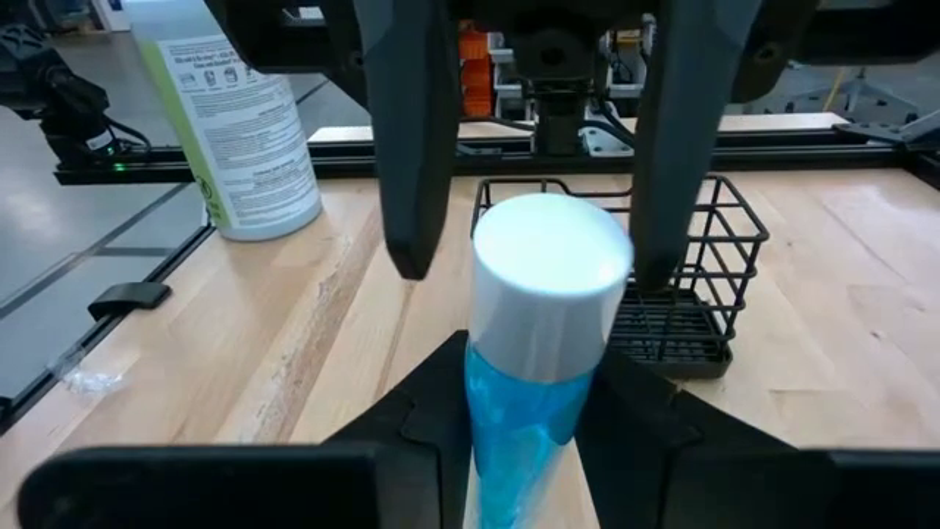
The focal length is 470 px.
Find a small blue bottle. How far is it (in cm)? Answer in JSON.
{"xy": [552, 249], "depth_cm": 6.4}
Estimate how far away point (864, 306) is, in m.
0.332
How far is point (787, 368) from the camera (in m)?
0.291
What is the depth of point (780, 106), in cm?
294.1
